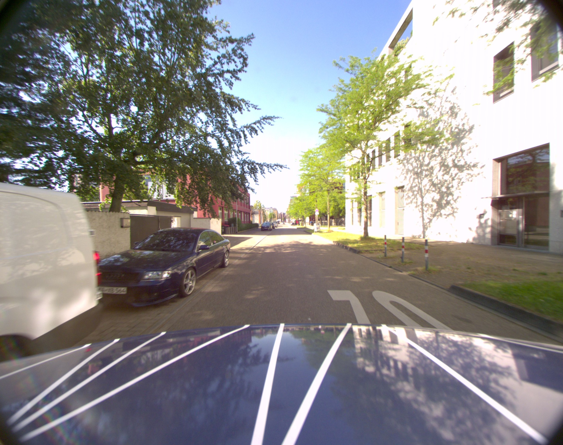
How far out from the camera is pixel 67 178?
17.3 ft

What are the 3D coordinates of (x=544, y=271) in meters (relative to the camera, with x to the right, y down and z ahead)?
(7.88, 1.42, 5.95)

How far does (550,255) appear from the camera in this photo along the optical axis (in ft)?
24.8

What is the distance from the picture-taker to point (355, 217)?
28.0 metres

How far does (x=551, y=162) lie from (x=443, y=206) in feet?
17.2

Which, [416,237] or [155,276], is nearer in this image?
[155,276]

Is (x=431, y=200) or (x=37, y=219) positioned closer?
(x=37, y=219)

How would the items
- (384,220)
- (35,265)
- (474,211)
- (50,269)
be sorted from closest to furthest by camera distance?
1. (35,265)
2. (50,269)
3. (474,211)
4. (384,220)

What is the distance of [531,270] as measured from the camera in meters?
6.16

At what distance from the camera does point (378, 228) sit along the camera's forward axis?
21.4 metres

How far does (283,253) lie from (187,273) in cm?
717

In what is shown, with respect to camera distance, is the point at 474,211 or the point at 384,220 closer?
the point at 474,211

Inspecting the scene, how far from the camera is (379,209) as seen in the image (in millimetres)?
21156

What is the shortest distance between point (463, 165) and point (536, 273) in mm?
7730

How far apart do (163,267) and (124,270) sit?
0.62m

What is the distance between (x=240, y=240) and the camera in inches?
696

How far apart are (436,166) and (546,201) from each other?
19.4 ft

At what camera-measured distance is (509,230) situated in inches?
364

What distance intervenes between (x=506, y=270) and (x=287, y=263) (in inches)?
286

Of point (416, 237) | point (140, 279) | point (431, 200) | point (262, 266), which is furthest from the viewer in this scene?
point (416, 237)

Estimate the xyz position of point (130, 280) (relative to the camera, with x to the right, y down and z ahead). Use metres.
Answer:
(-2.61, 0.95, 3.38)

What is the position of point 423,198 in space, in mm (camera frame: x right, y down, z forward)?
(10273, -1877, 14390)

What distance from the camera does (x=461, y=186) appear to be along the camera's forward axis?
11.3 m
